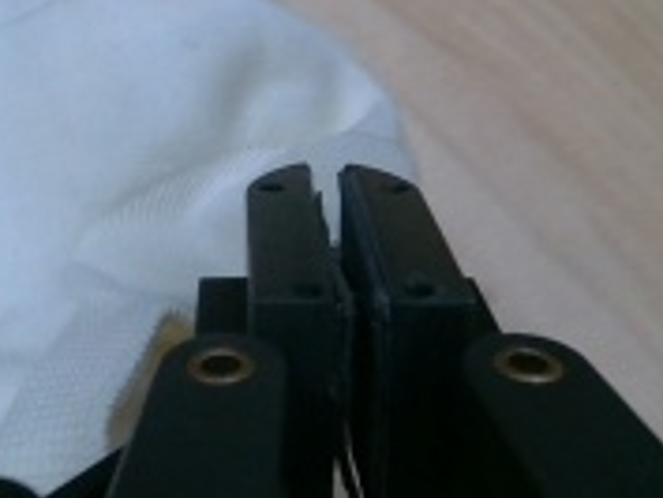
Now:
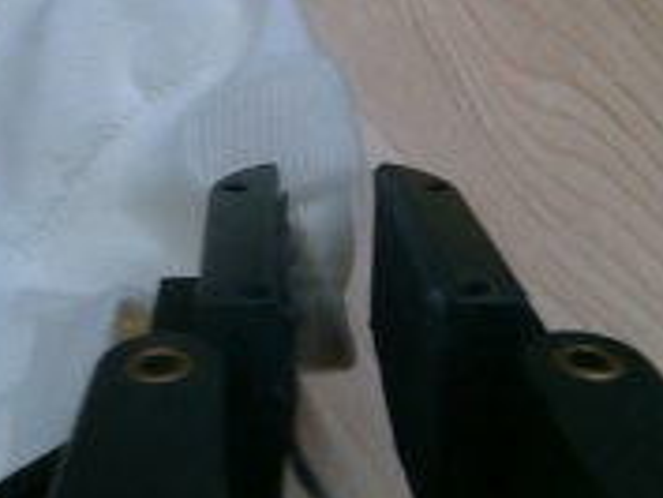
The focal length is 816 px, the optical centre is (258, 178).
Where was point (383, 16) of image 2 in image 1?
out of view
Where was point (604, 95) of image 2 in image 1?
out of view
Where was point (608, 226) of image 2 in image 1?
out of view
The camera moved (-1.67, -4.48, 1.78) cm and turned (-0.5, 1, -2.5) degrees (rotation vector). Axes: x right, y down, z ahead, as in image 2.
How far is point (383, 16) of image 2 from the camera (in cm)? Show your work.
In image 1: out of view, so can't triangulate
Estimated depth ≈ 15.6 cm
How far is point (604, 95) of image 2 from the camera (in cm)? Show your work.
In image 1: out of view, so can't triangulate
Estimated depth ≈ 15.4 cm
